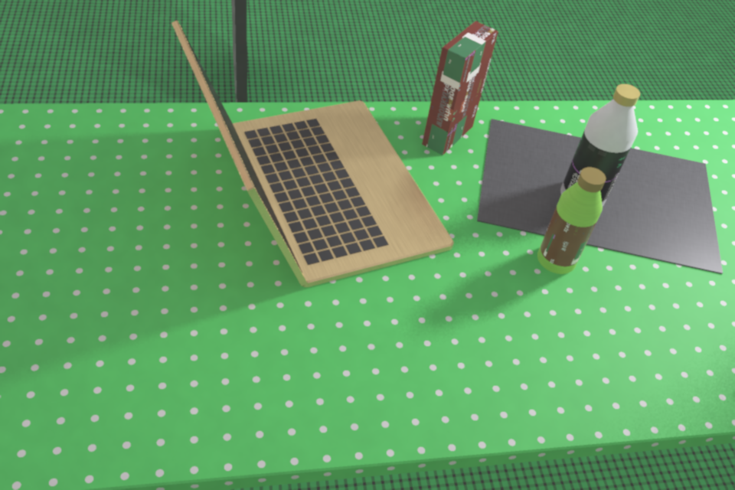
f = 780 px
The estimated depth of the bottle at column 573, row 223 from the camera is 94.9 centimeters.
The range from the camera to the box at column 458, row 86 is 105.6 centimeters.
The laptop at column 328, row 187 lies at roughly 106.1 centimeters from the camera.
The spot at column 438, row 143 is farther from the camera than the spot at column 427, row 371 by 24.6 centimeters.
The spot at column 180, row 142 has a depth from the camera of 110.7 centimeters.
